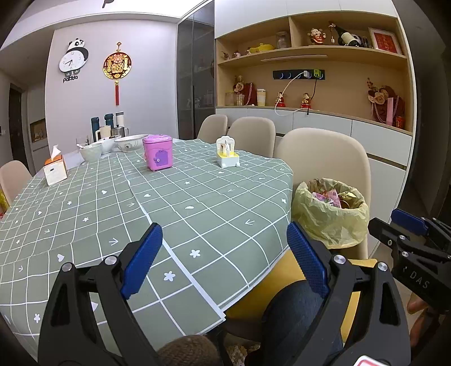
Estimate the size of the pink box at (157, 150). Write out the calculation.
Actual size ≈ 9.9 cm
Edges: (157, 134), (158, 170)
Apparent size = √((158 - 157)² + (170 - 134)²) = 36 px
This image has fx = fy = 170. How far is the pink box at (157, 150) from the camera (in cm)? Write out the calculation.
Depth = focal length × actual size / apparent size = 170 × 9.9 / 36 = 46.8 cm
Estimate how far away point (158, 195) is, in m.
0.334
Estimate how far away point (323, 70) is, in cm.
97.9
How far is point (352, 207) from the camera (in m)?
0.417
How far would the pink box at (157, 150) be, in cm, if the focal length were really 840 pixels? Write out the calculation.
Depth = focal length × actual size / apparent size = 840 × 9.9 / 36 = 231.0 cm
